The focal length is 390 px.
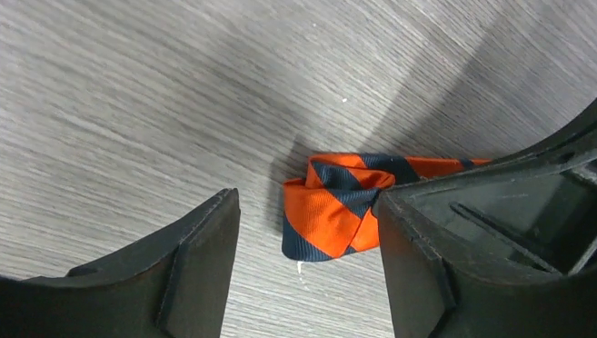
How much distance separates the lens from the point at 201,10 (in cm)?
15.0

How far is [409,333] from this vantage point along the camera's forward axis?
4.00 inches

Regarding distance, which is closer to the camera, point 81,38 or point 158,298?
point 158,298

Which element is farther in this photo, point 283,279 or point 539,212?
point 283,279

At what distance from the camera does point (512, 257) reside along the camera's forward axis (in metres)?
0.16

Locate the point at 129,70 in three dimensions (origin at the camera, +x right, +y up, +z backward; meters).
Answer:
(-0.064, 0.038, -0.150)

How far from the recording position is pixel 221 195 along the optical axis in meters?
0.14

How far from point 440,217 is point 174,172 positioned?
116mm

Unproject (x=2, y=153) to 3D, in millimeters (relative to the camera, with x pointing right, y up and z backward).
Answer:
(-109, 6, -147)

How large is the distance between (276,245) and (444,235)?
4.44 inches

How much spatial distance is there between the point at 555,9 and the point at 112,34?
0.22 metres

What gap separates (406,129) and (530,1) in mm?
93

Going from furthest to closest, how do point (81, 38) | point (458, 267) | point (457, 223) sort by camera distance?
point (457, 223) → point (81, 38) → point (458, 267)

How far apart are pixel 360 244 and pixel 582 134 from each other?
105 millimetres

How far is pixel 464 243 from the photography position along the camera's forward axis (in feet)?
0.30

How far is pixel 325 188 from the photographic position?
172 mm

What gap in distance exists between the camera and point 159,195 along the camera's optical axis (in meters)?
0.17

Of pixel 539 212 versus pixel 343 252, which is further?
pixel 343 252

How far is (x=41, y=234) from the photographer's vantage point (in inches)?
6.35

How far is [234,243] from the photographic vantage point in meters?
0.15

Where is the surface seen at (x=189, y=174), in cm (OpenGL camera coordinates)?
(-4.7, -0.2, -17.1)

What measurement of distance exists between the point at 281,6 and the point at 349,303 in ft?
0.54

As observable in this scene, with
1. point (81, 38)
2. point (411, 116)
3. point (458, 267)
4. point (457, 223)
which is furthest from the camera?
point (411, 116)
